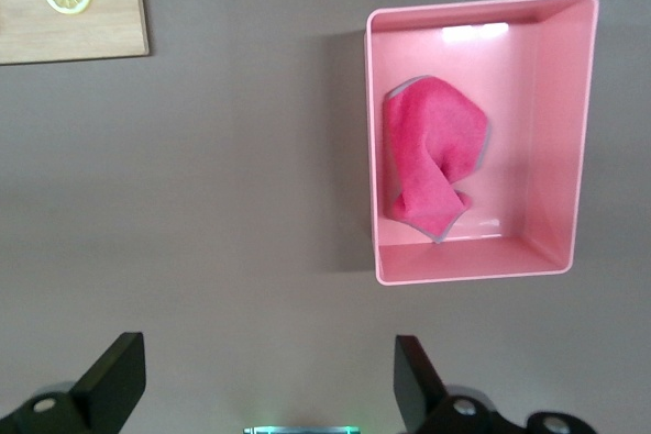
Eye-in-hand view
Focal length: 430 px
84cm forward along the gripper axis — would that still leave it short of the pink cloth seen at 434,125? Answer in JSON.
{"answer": false}
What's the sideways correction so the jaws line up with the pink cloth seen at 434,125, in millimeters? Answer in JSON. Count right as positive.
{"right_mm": 185}
